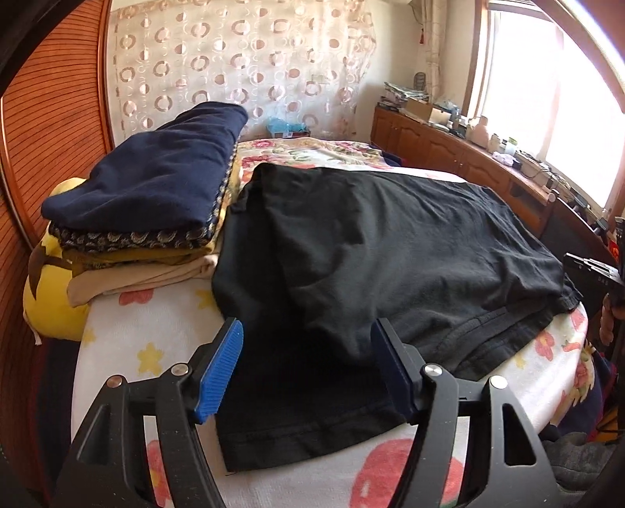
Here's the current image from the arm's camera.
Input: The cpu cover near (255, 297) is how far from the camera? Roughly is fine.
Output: not in view
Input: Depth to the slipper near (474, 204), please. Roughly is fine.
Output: not in frame
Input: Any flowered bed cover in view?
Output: yes
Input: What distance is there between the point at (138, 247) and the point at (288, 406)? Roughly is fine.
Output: 16 centimetres
